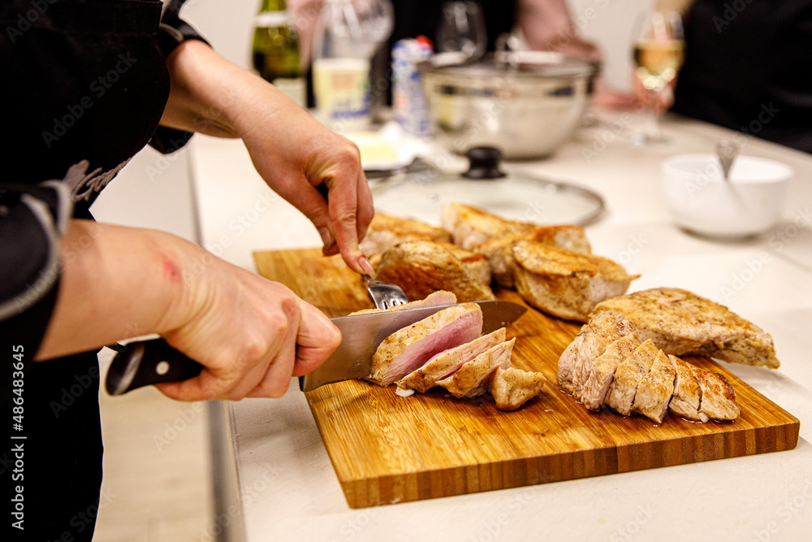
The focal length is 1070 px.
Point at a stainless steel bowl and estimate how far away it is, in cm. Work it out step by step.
Location: (509, 104)
Edge pixels: (429, 106), (589, 102)
Apparent span = sqrt((589 - 429)^2 + (106 - 102)^2) = 160 px
True span ≈ 21.2 cm
Depth = focal length * true span / apparent span = 1070 * 21.2 / 160 = 141.8 cm
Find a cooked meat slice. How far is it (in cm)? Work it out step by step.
Location: (694, 327)
Edge pixels: (598, 304), (774, 353)
Apparent span = sqrt((774 - 598)^2 + (353 - 304)^2) = 183 px
True span ≈ 15.5 cm
Depth = focal length * true span / apparent span = 1070 * 15.5 / 183 = 90.6 cm
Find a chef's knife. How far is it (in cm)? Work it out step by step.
Location: (333, 369)
Edge pixels: (109, 375), (524, 310)
Apparent span = sqrt((524 - 109)^2 + (375 - 310)^2) = 420 px
True span ≈ 33.9 cm
Depth = focal length * true span / apparent span = 1070 * 33.9 / 420 = 86.4 cm
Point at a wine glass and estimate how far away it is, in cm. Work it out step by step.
Location: (658, 63)
Edge pixels: (648, 143), (662, 13)
Apparent span = sqrt((662 - 648)^2 + (143 - 13)^2) = 131 px
True span ≈ 19.0 cm
Depth = focal length * true span / apparent span = 1070 * 19.0 / 131 = 155.2 cm
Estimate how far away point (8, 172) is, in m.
0.766
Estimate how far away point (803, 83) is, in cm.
170.9
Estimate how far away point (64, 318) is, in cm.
71.1
